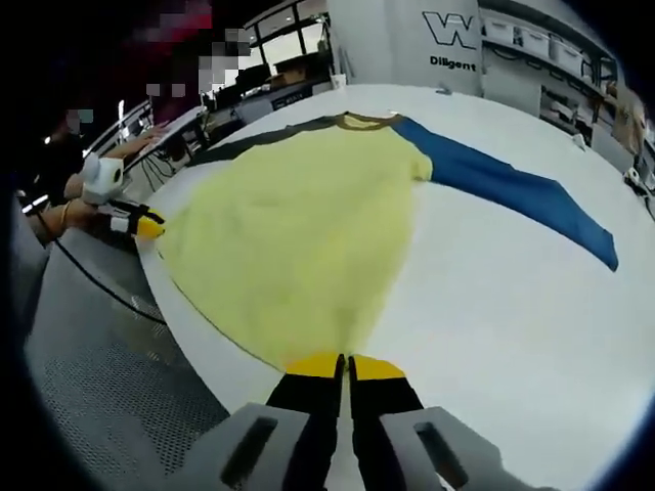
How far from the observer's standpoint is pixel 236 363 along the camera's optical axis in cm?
13.2

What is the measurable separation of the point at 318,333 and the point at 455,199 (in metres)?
0.190

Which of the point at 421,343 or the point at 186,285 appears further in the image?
the point at 186,285

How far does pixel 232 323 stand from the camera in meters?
0.152

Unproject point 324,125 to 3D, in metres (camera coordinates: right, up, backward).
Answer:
(-0.022, 0.263, -0.389)

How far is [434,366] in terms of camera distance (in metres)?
0.111

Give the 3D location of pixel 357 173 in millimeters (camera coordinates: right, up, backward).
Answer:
(27, 97, -249)

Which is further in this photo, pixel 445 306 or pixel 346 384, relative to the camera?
pixel 445 306

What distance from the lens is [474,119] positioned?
1.283ft

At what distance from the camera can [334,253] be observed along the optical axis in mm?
176

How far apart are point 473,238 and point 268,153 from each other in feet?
1.120

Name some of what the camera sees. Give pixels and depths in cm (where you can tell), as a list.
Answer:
- black cable [103,288]
- blue sleeve [512,189]: 19.5 cm

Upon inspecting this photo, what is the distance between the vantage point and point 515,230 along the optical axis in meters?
0.162

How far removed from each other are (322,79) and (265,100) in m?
0.800

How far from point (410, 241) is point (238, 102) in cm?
292.8

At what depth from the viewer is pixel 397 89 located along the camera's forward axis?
71.1 centimetres

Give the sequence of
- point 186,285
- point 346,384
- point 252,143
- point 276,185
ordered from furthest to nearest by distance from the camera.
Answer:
point 252,143, point 276,185, point 186,285, point 346,384

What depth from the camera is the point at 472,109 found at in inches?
18.05
